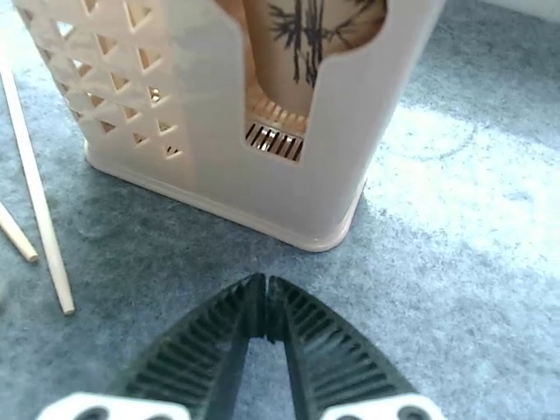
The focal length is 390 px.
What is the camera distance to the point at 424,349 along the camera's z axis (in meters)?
0.17

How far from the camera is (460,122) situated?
25.1 centimetres

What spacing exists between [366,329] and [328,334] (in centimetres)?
7.8

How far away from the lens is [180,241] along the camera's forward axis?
0.18 metres

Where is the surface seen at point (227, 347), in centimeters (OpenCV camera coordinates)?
(-1.4, 3.2, 9.2)

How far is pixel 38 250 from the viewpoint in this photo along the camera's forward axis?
173 mm

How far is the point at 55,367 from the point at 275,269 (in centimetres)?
9.4

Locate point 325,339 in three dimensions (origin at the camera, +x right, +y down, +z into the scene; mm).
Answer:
(9, 32, 98)

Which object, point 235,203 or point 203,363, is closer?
point 203,363

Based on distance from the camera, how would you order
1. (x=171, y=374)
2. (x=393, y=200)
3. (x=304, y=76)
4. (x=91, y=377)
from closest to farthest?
(x=171, y=374) < (x=304, y=76) < (x=91, y=377) < (x=393, y=200)

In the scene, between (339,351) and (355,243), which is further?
(355,243)

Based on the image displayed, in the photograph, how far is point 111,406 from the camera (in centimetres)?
6.8

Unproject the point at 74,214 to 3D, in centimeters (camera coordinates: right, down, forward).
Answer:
(-10.0, 0.2, 18.5)

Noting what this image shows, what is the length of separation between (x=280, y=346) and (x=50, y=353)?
0.09 m

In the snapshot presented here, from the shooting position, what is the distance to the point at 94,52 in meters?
0.14

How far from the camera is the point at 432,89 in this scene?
0.873 feet

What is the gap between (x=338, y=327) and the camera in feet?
0.34

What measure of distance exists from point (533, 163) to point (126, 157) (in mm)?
230

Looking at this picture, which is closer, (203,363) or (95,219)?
(203,363)

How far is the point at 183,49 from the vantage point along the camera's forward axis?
0.12 meters

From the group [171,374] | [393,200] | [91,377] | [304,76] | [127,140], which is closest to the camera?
[171,374]

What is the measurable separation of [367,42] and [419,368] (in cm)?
13.0

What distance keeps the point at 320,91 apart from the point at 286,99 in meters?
0.02
